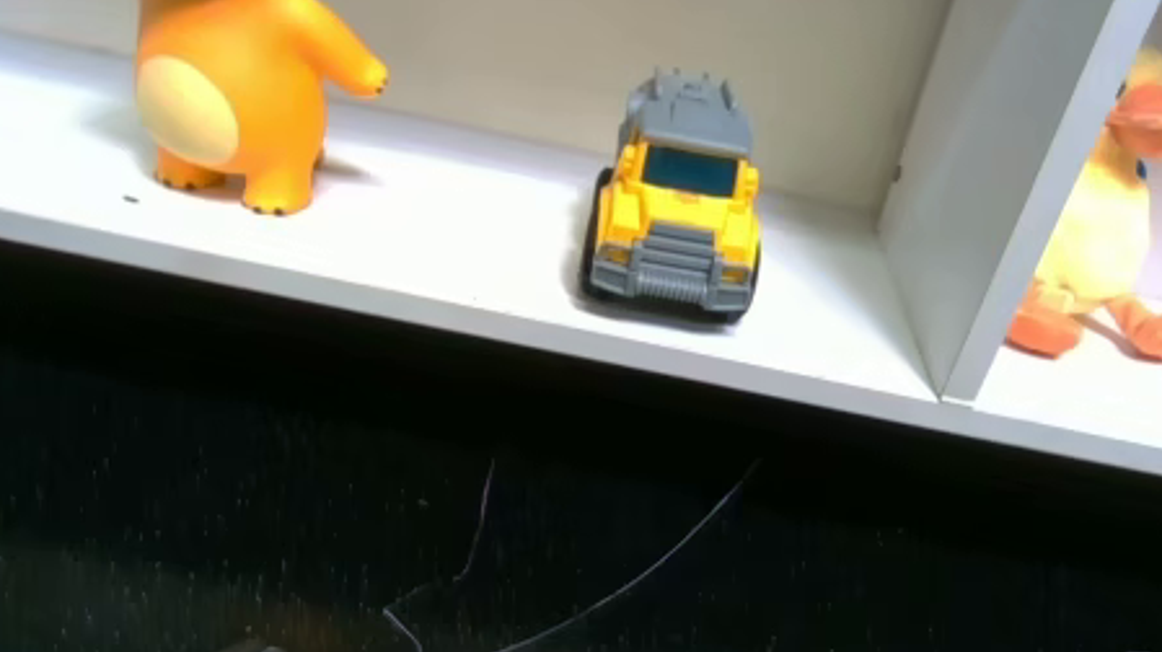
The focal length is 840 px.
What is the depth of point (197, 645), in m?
0.271
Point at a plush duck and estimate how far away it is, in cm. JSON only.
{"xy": [1088, 270], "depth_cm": 35.3}
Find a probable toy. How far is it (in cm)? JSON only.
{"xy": [674, 239], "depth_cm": 28.7}
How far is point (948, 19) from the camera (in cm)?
39.0
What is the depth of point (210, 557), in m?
0.303
